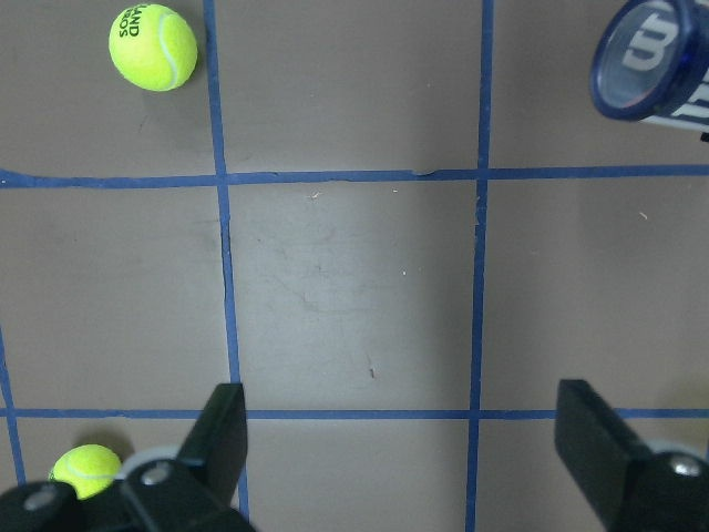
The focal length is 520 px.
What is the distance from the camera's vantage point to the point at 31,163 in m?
0.481

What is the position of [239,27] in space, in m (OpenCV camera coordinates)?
(-0.108, -0.206, 0.450)

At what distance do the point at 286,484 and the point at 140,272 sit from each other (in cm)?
26.5

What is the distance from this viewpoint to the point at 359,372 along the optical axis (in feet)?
1.690

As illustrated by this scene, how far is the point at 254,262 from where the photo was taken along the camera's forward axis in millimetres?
494

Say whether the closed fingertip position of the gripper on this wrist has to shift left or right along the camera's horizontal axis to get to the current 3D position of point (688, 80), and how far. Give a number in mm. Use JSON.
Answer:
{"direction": "right", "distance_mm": 161}

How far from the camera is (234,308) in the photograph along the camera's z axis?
1.657 ft

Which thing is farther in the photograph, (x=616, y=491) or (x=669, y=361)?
(x=669, y=361)

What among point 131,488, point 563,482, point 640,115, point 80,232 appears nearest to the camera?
point 131,488

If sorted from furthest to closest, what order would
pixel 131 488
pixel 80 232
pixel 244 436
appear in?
pixel 80 232, pixel 244 436, pixel 131 488

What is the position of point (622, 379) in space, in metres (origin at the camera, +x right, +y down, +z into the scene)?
(0.253, 0.113, 0.507)

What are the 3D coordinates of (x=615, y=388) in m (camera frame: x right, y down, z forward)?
(0.248, 0.123, 0.510)

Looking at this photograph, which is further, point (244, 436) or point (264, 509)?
point (264, 509)

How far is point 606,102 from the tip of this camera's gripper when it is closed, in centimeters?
24.2

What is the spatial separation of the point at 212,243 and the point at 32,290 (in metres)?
0.188

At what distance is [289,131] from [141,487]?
1.336 ft

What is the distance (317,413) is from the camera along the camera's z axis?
526 mm

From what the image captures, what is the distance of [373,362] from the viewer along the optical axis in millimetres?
512

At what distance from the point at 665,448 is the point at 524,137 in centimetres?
34.4

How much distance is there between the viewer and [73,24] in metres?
0.453

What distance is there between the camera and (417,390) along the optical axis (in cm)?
51.7

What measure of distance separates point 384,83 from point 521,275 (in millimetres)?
216

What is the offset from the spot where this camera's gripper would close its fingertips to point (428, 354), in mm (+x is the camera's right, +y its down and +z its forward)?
(52, 50, 349)

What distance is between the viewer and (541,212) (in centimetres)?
47.6

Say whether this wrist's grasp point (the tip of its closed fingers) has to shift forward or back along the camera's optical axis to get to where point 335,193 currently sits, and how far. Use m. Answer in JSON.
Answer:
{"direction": "forward", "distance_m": 0.319}

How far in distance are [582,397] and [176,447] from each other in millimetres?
505

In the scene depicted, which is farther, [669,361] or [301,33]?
[669,361]
